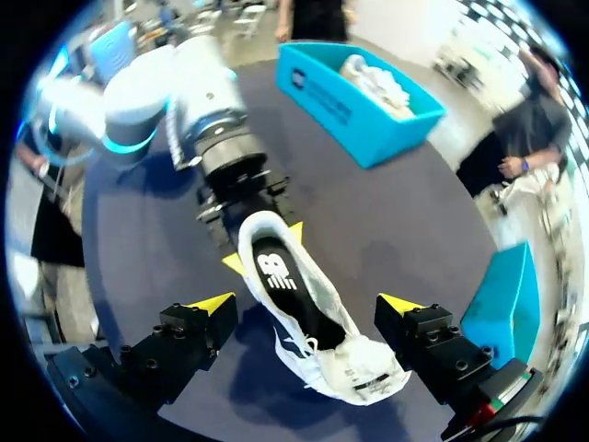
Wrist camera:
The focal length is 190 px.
Depth order question: does pixel (247, 151) come after pixel (412, 180) going away from the camera? Answer yes or no.
No
Measure the straight-line distance from pixel (337, 211) to pixel (183, 133). Tell me briefly.
roughly 27 cm
What's the depth to pixel (216, 189)? Tell me briefly.
Looks like 19 cm.
Need depth of pixel (183, 133) from the camera. Tell me briefly.
19 cm or so.
Estimate how far pixel (412, 180) lies from pixel (216, 189) in the physical scene. Tell me briefly.
Around 41 cm, point to point.
Estimate the distance from the camera to pixel (256, 150). Tell me briefly.
Somewhere near 17 cm.
